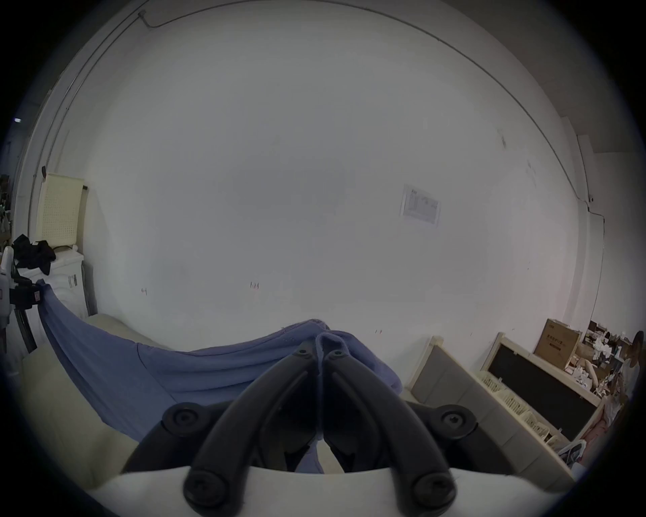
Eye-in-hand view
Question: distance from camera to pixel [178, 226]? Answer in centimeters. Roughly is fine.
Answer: ~70 centimeters

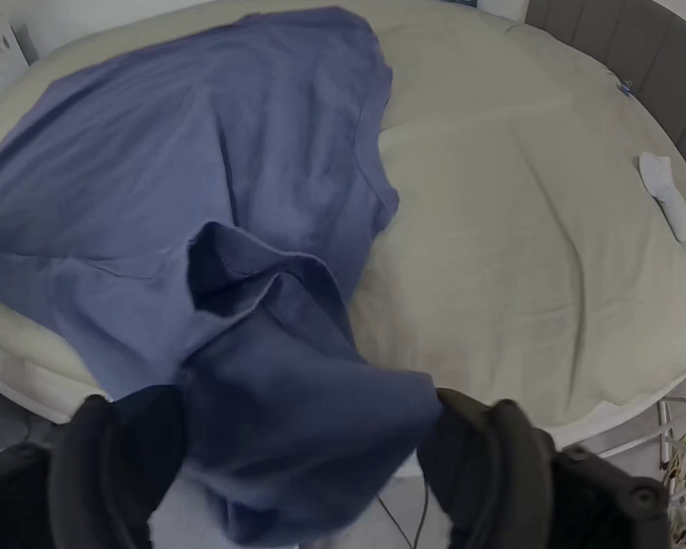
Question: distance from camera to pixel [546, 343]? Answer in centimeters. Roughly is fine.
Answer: ~15 centimeters

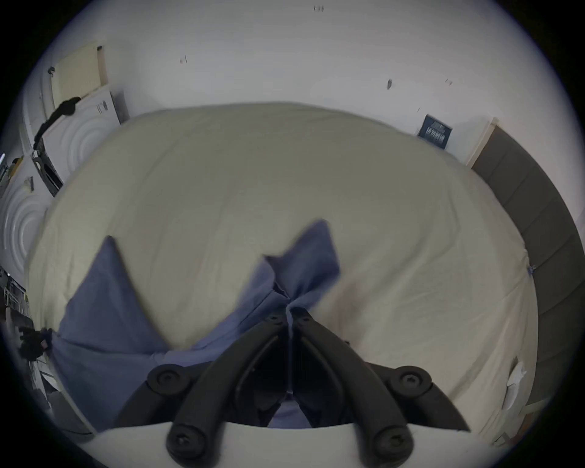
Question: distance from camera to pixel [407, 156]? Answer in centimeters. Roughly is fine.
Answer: ~37 centimeters

